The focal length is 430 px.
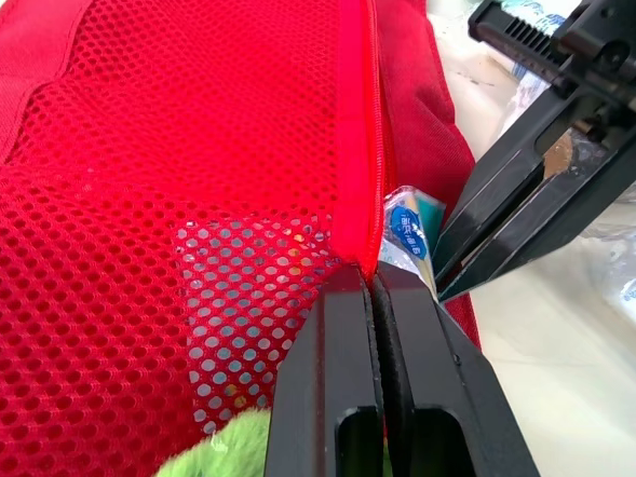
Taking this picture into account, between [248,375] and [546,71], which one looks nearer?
[248,375]

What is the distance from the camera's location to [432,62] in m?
0.20

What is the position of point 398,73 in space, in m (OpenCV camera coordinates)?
(0.035, -0.071, 0.182)

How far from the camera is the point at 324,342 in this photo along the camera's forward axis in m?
0.07

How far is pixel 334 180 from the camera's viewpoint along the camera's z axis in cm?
12.6

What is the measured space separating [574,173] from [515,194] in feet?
0.05

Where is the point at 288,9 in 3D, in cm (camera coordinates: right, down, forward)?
(-1.2, -9.5, 17.4)

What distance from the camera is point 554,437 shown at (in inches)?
5.17

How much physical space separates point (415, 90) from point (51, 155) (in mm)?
138

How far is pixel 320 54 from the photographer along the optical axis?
0.528 ft

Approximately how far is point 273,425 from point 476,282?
0.276 ft

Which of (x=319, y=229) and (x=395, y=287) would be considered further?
(x=319, y=229)

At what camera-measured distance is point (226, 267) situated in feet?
0.35

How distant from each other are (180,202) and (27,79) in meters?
0.07

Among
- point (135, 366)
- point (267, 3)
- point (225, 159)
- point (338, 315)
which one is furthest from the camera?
point (267, 3)

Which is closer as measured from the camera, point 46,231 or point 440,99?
point 46,231

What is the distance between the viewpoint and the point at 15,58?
14.4 centimetres

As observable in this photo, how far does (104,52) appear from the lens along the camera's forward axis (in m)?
0.15

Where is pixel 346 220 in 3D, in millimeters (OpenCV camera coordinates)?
(8, -5, 115)

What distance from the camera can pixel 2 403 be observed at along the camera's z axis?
9.0cm

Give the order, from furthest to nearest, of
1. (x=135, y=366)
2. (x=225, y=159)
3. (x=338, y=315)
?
(x=225, y=159) > (x=135, y=366) > (x=338, y=315)

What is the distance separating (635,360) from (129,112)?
0.635 ft
